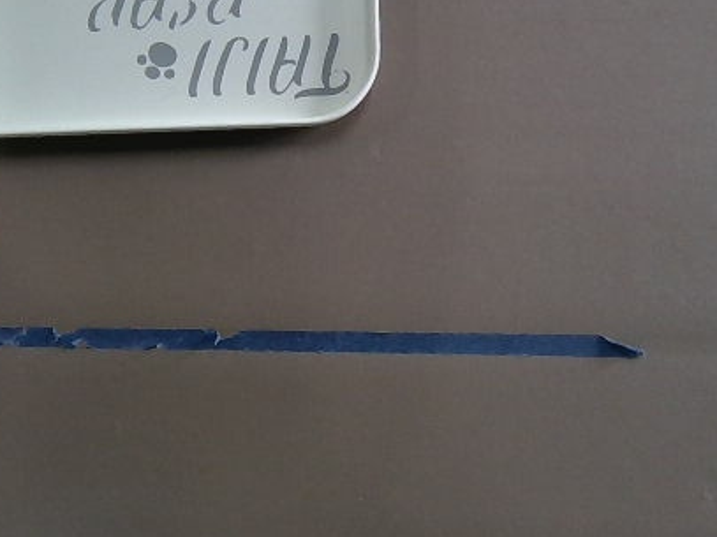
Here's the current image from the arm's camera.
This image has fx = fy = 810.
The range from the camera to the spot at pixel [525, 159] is 38.7 centimetres.
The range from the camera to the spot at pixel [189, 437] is 38.3 centimetres.
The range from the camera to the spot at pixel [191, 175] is 39.3 centimetres.
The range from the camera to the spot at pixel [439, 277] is 38.5 centimetres.
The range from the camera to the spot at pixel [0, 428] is 38.6 centimetres.
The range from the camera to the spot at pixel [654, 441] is 37.5 centimetres.
